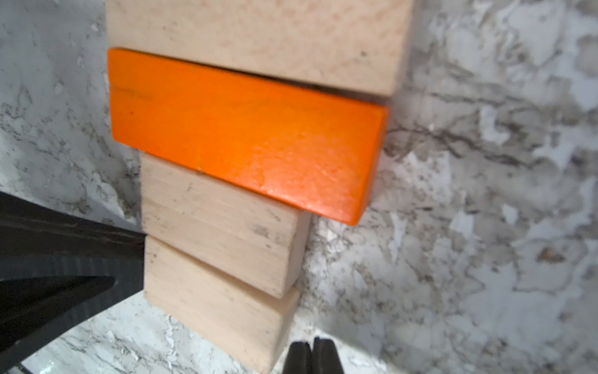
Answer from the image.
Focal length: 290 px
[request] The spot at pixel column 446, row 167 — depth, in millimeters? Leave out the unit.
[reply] 75
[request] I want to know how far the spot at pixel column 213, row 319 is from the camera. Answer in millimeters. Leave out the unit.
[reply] 101
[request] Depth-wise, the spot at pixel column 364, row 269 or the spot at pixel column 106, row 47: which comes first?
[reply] spot at pixel column 364, row 269
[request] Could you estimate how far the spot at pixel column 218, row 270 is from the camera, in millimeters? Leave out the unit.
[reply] 98
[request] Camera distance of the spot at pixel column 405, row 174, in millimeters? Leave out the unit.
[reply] 80
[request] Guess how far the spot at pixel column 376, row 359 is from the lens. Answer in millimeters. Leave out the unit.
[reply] 98
